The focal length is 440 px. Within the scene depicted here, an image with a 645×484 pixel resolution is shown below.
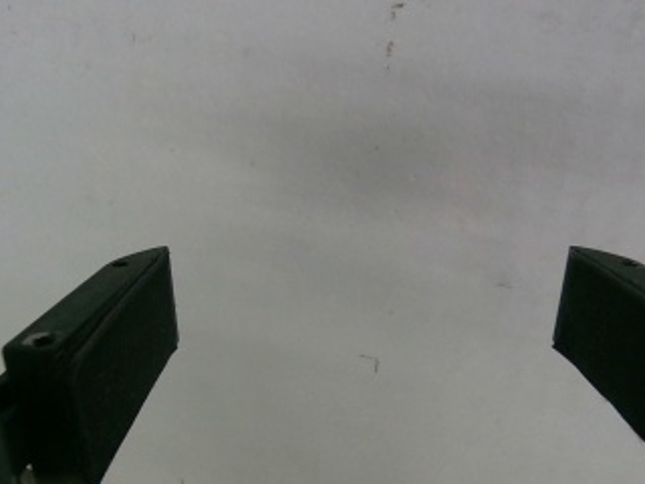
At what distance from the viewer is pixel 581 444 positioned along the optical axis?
0.15m

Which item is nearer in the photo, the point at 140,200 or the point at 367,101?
the point at 367,101

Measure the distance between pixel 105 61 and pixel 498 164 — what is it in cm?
13.4

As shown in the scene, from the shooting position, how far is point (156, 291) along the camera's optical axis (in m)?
0.09

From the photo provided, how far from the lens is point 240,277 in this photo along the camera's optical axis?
0.524ft

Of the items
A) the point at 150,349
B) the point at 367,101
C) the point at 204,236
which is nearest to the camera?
the point at 150,349

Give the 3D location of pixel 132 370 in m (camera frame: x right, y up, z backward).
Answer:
(-0.033, -0.022, -0.076)

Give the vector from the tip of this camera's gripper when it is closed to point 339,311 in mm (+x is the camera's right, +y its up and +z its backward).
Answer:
(-3, -18, -43)

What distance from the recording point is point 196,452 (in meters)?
0.19

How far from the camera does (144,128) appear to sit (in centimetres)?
15.2

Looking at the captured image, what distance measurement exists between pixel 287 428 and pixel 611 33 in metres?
0.17

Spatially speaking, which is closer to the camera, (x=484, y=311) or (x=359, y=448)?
(x=484, y=311)

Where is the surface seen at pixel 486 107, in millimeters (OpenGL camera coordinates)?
(48, 40, -129)

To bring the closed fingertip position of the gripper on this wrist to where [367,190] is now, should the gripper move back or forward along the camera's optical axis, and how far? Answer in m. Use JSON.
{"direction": "forward", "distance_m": 0.030}

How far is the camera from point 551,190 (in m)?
0.13

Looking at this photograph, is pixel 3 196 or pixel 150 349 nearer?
pixel 150 349

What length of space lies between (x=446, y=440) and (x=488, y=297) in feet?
0.19

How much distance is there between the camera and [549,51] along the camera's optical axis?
0.12 meters

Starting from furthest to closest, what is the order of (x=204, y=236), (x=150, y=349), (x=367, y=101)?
1. (x=204, y=236)
2. (x=367, y=101)
3. (x=150, y=349)

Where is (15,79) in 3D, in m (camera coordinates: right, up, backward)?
(-0.111, 0.059, -0.158)

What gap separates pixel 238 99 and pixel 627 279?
4.63 inches

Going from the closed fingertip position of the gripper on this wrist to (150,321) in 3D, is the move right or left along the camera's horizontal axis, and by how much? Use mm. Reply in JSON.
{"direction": "left", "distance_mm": 42}

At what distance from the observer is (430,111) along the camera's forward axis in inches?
5.20

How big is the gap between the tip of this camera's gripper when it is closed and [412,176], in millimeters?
42

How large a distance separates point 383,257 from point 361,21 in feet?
0.24

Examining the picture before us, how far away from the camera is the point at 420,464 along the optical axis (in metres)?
0.17

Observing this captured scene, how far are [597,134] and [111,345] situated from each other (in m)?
0.13
